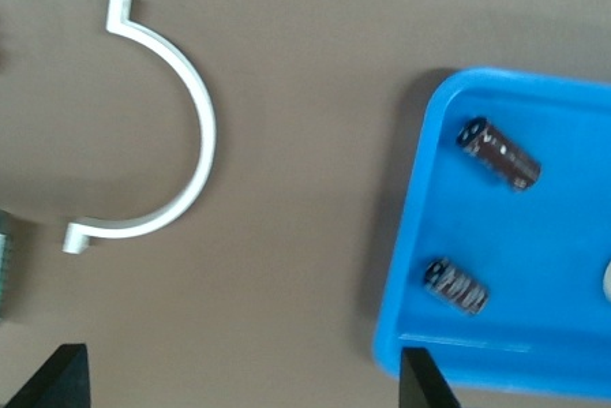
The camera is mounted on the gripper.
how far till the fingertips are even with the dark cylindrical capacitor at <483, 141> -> 23cm
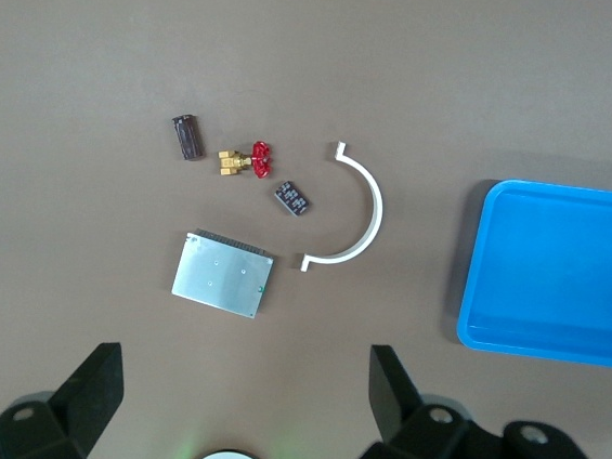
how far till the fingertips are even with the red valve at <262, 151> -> 43cm
